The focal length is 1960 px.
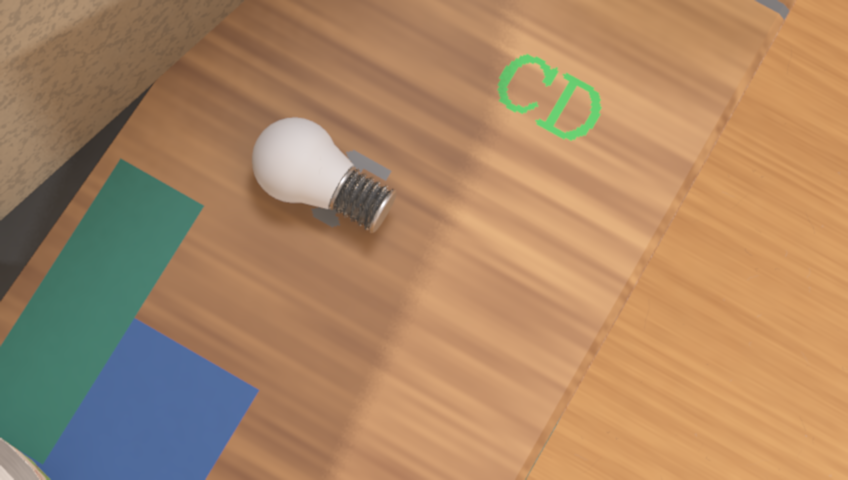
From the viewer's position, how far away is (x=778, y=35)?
1.36m

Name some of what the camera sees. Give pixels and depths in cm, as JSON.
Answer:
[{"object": "bulb", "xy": [317, 173], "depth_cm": 45.5}]

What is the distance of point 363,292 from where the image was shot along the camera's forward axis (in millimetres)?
466

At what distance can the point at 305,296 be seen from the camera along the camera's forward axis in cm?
46.5

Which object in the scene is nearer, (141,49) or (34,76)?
(34,76)

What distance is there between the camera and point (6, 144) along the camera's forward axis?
43.6 cm

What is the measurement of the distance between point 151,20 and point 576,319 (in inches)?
4.78

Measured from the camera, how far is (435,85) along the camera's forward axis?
47.8cm

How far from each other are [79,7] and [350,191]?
8.2cm

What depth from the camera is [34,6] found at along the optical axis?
1.287ft

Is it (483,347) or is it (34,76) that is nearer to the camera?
(34,76)

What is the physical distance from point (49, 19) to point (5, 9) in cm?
2.0

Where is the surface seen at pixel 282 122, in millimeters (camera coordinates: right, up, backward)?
(-33, 27, -459)

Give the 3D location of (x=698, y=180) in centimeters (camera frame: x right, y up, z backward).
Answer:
(18.7, 4.1, -133.4)

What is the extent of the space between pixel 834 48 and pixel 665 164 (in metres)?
0.92

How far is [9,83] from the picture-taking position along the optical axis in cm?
41.2

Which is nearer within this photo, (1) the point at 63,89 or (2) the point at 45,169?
(1) the point at 63,89

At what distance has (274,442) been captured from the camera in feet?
1.50
